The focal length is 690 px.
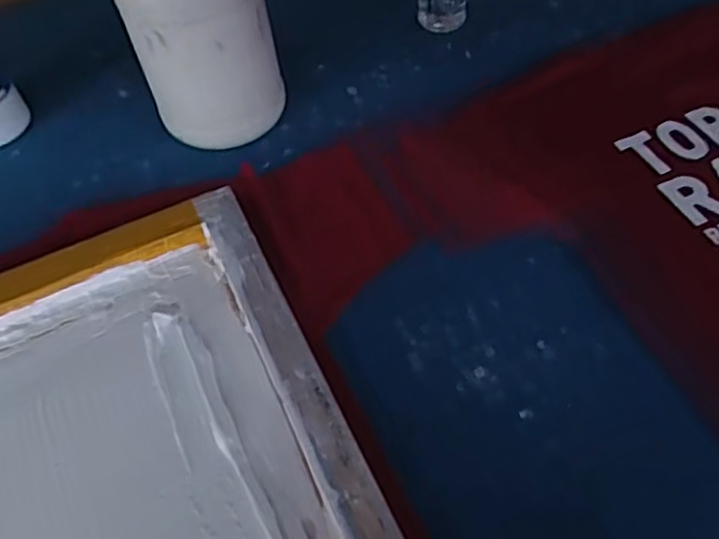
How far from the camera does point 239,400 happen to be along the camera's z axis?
0.65 m

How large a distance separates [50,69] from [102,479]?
624 millimetres

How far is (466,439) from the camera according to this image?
602 millimetres

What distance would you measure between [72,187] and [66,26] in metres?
0.38

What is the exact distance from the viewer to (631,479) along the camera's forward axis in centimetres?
58.0

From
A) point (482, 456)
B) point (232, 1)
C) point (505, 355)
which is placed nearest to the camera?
point (482, 456)

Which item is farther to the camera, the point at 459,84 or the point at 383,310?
the point at 459,84

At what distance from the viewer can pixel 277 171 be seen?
791 mm

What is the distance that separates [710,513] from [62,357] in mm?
601

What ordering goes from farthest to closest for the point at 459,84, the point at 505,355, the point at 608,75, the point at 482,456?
the point at 459,84 → the point at 608,75 → the point at 505,355 → the point at 482,456

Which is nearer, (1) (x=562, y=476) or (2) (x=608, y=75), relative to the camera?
(1) (x=562, y=476)

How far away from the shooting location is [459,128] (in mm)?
841

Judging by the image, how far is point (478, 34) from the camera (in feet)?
3.10

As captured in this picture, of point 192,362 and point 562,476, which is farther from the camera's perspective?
point 192,362

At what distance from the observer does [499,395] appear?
631mm

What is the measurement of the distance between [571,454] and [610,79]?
46.2cm

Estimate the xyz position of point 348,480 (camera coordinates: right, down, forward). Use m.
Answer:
(-0.008, 0.168, 0.570)

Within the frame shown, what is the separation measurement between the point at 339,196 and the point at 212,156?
0.591ft

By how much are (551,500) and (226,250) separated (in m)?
0.39

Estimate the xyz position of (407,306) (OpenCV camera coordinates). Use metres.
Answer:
(0.048, 0.036, 0.688)

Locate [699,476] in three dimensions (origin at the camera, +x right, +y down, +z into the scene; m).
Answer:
(0.280, 0.170, 0.560)

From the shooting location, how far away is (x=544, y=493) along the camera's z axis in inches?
23.19

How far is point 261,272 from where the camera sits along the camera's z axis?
0.70m
